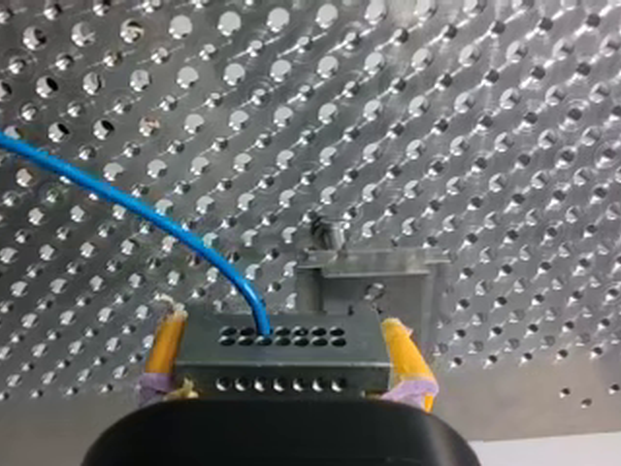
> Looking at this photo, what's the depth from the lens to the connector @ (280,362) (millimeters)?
It's about 120 mm away.
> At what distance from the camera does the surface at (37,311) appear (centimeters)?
Somewhere near 30.1 cm.
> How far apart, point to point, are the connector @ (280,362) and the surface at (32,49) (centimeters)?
The distance is about 19.2 cm.
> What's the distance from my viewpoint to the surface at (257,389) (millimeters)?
About 122 mm from the camera.
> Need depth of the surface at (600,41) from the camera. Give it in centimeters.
Roughly 25.9 cm from the viewpoint.
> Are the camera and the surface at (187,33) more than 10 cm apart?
yes
